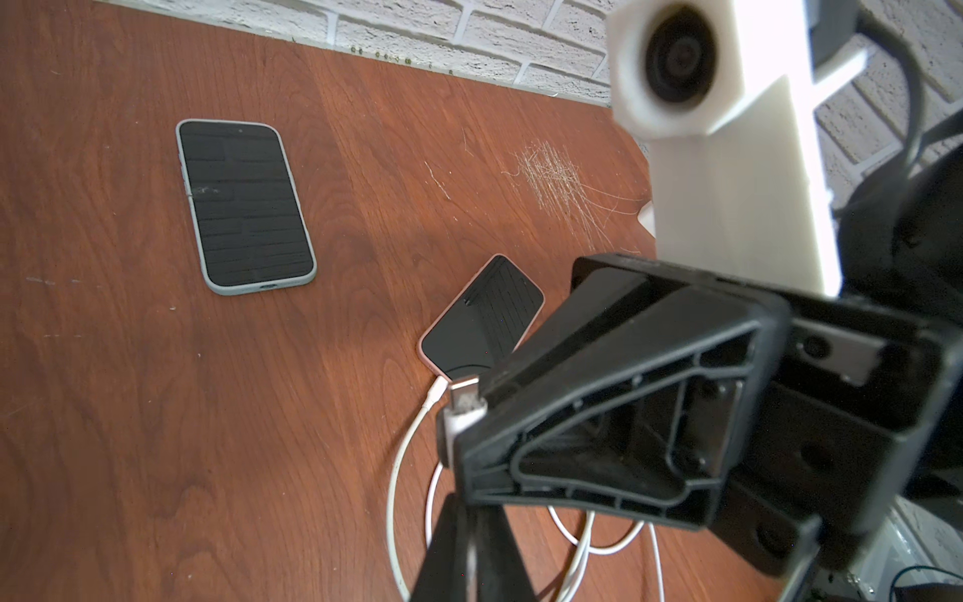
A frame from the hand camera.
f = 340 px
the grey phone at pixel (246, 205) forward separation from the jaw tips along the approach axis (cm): 21.1
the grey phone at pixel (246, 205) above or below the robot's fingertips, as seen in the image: above
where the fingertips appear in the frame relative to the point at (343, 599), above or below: above
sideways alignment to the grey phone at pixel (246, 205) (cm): left: 18.2
